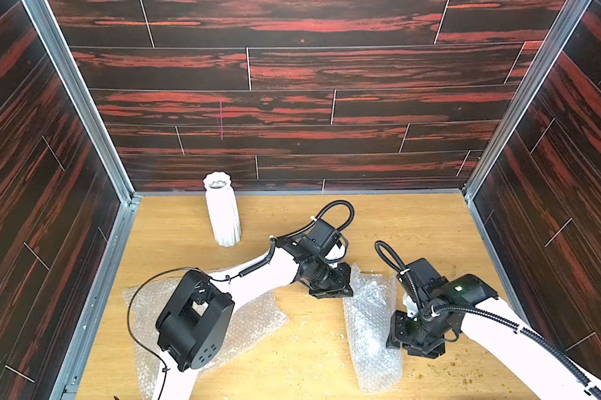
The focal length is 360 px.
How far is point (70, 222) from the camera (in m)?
0.95
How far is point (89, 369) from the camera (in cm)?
86.2
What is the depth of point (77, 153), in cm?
97.1
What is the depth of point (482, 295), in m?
0.55
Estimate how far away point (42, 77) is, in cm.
83.3
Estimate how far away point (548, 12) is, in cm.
82.5
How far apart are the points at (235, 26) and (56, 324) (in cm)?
84.4
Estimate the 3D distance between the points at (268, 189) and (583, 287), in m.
0.89
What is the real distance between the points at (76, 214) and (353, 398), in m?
0.85
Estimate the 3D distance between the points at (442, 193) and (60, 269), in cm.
118.0
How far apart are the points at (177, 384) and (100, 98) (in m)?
0.81
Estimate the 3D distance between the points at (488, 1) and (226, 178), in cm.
72.7
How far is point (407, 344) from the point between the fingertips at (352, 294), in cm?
21.2
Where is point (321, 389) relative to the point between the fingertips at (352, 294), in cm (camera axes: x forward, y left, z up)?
-4.8, 8.1, -21.3
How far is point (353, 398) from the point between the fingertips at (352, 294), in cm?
23.5
